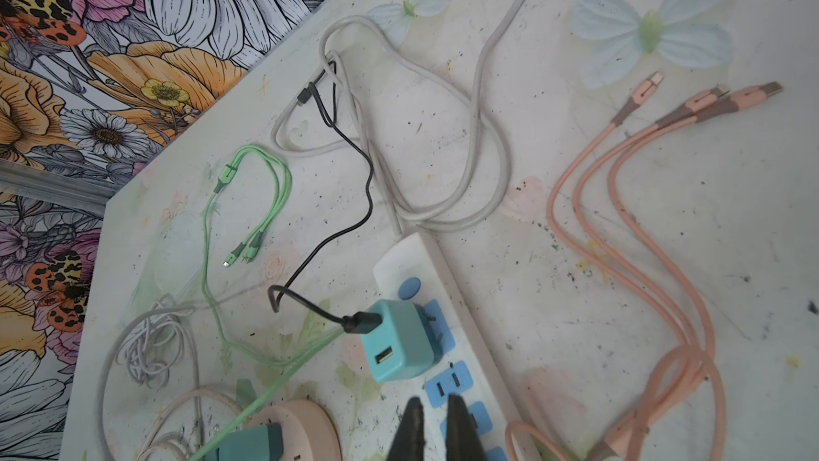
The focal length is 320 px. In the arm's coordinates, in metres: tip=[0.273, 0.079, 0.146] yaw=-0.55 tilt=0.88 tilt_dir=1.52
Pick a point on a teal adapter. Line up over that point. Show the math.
Teal adapter: at (401, 348)
Going straight down, the gripper lands at: (535, 365)
Error right in the picture ≈ -0.057 m
Error up in the picture ≈ 0.012 m
Picture right, in the arm's axes = (cos(yaw), sin(yaw)) = (cos(-0.55), sin(-0.55)) = (0.853, -0.523)
Picture up, in the arm's axes = (-sin(yaw), cos(yaw)) = (0.523, 0.853)
Move = error right × picture right + error up × picture up = -0.057 × (0.853, -0.523) + 0.012 × (0.523, 0.853) = (-0.042, 0.040) m
Target = tip + move = (0.273, 0.079) + (-0.042, 0.040) = (0.231, 0.119) m
Length of the move = √((-0.042)² + 0.040²) = 0.058 m
Lined up before moving (within 0.02 m)? 0.058 ≥ 0.02, so no
